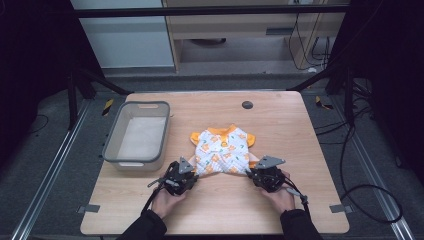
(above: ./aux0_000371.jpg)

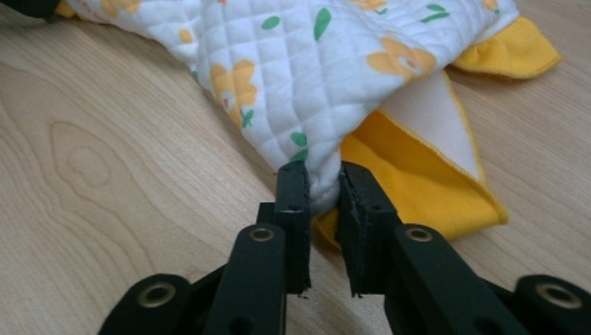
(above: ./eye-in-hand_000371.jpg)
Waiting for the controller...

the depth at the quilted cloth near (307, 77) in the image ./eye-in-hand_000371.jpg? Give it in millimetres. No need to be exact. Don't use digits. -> ninety-four millimetres
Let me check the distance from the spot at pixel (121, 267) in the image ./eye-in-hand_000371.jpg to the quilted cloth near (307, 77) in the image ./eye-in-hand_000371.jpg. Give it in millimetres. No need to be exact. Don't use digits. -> ninety-three millimetres
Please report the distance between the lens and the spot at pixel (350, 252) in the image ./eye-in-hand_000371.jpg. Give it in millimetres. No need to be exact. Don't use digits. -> eighty millimetres
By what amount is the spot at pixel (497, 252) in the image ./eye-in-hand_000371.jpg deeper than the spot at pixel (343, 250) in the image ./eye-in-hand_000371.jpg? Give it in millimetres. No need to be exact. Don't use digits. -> twenty-nine millimetres
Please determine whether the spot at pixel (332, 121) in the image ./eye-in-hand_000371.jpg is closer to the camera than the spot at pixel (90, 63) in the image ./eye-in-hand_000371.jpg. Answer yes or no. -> yes
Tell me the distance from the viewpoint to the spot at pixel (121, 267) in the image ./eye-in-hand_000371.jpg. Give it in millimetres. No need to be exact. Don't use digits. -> one hundred nine millimetres
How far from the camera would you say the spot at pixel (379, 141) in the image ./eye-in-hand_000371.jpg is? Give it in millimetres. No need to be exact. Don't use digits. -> one hundred nine millimetres
